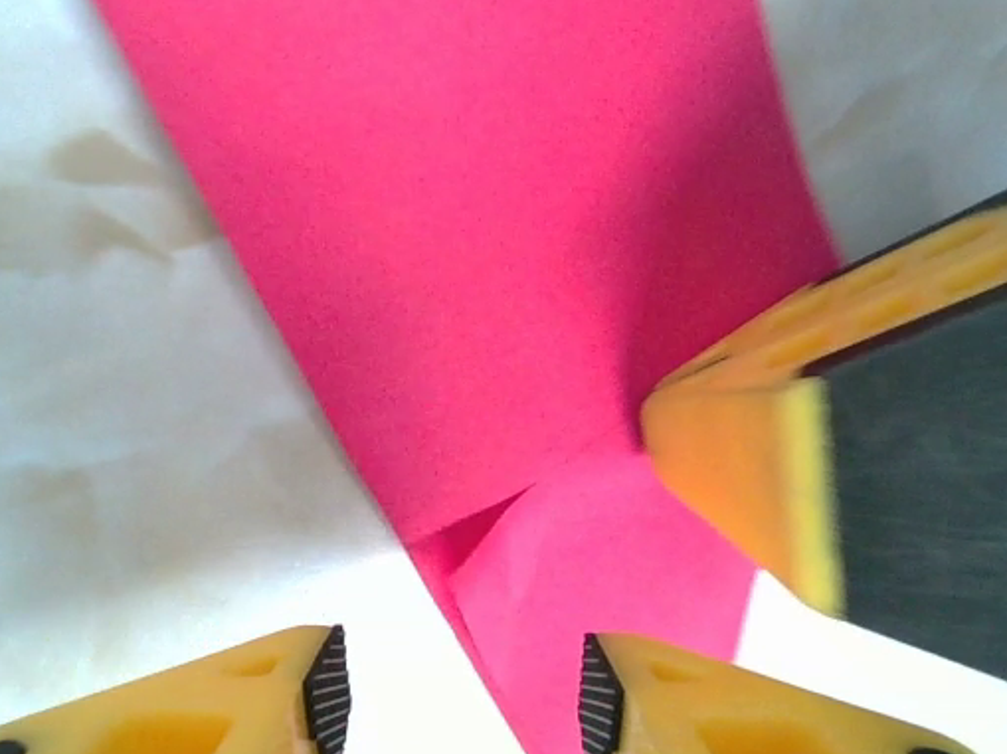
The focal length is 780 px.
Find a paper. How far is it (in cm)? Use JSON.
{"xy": [479, 133], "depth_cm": 12.3}
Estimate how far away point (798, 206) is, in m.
0.140
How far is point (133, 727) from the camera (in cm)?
6.9
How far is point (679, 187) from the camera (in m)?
0.133
